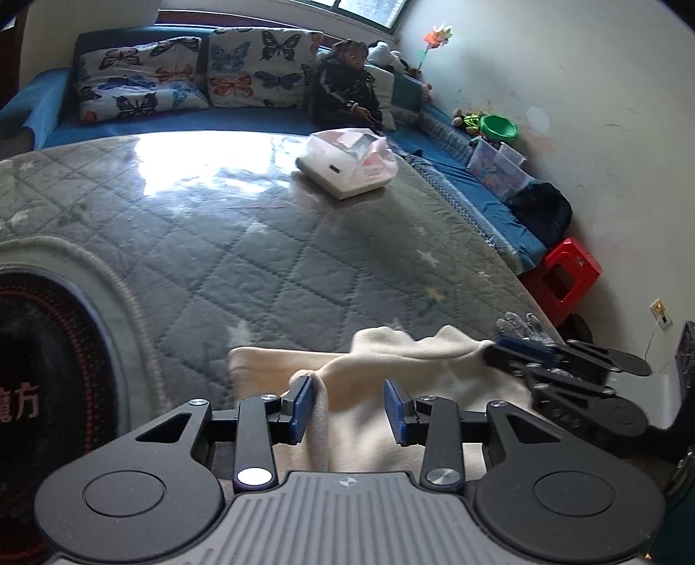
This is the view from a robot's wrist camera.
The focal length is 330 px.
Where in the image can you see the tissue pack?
column 347, row 163
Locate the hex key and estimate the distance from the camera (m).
I can't see the hex key here.
